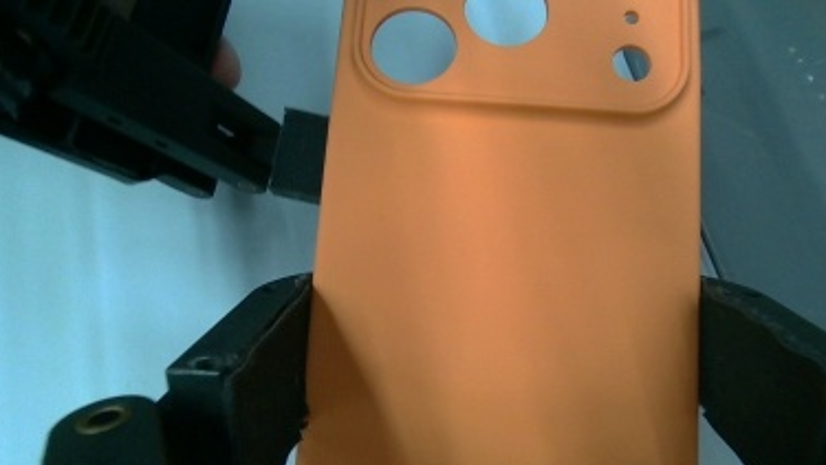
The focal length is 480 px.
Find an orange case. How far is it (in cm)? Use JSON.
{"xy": [503, 353], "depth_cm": 8.0}
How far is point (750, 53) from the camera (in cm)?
16.3
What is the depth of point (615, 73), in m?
0.082
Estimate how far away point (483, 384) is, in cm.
7.9
